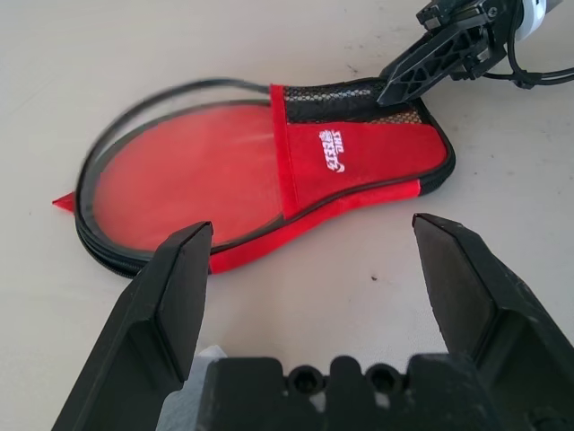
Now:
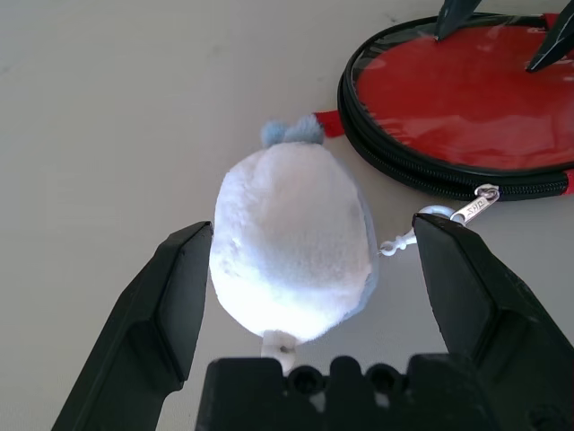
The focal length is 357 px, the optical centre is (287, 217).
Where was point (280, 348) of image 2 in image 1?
hidden
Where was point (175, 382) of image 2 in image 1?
on the gripper
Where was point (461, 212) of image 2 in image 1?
hidden
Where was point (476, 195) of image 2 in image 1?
hidden
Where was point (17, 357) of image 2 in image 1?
out of view
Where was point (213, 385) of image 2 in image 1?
on the gripper
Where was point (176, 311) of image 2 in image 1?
on the gripper
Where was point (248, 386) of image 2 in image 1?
on the gripper
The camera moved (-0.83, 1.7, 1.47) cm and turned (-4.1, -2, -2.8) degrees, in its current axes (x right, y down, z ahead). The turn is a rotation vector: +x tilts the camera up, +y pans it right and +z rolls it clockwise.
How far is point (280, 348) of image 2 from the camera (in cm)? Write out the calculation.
Same point in image 1: hidden, so can't triangulate
Estimated depth: about 13.3 cm
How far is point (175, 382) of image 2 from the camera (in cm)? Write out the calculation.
Same point in image 1: it moves with the camera, so can't triangulate
Estimated depth: about 8.7 cm
